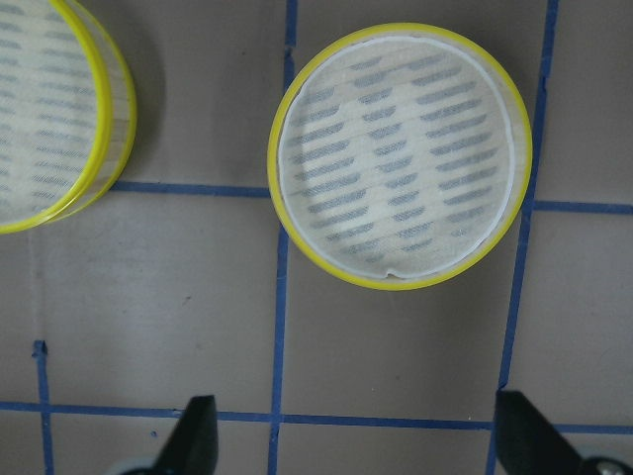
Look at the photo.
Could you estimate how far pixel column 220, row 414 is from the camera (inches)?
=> 19.0 inches
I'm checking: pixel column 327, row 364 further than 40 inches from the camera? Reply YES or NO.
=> NO
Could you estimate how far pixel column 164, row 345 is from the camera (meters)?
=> 0.467 meters
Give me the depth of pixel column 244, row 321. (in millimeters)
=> 464 millimeters
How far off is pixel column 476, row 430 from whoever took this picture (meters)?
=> 0.487 meters
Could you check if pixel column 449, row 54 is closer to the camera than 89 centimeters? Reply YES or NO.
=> YES
